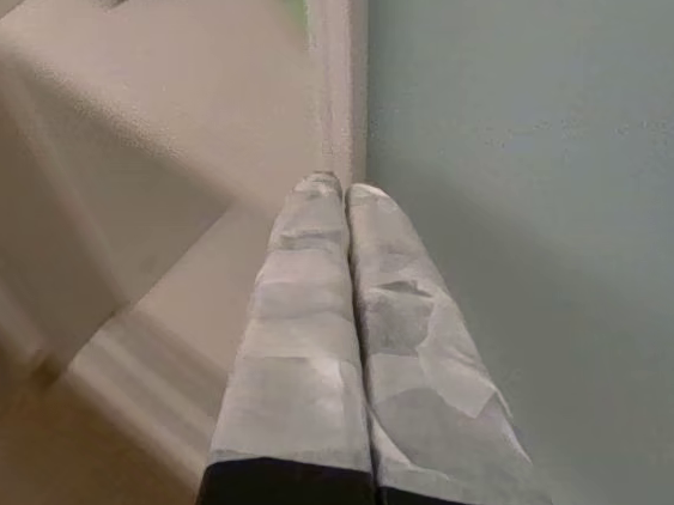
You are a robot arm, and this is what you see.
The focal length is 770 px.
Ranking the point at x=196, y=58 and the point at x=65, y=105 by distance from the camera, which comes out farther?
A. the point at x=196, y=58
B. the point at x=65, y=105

B

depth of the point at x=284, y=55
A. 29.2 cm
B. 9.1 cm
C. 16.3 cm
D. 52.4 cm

D

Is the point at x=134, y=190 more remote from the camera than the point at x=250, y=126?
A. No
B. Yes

B

